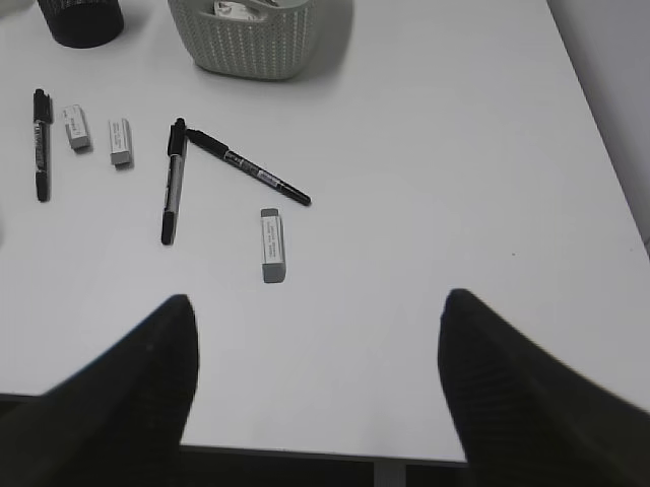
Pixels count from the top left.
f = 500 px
range to point (76, 344) - 35 cm.
range to point (170, 190) - 42 cm.
range to point (177, 208) - 42 cm.
range to point (419, 312) - 37 cm.
range to point (582, 366) - 35 cm.
range to point (131, 470) - 8 cm.
point (574, 456) depth - 6 cm.
est. distance point (131, 470) to point (574, 456) - 7 cm.
